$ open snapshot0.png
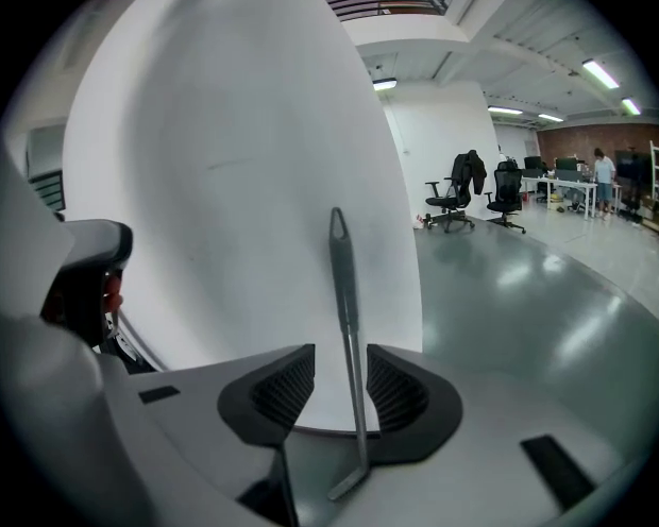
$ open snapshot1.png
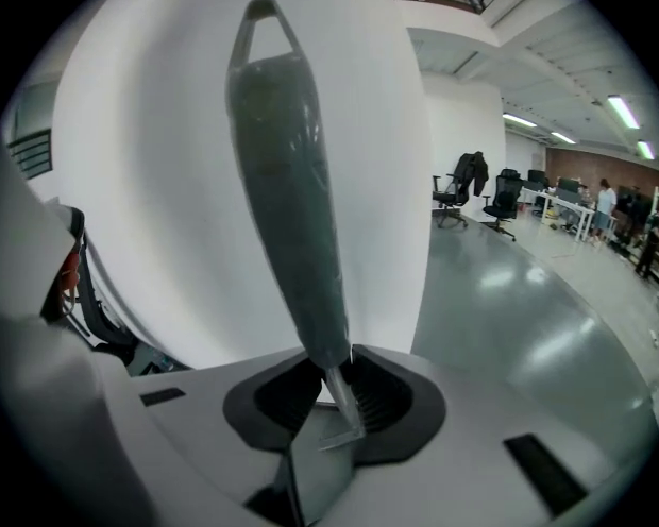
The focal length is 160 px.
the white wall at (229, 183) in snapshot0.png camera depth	14.2 centimeters.
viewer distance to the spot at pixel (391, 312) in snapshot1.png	21.9 centimeters.
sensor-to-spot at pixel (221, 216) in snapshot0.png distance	15.5 centimeters.
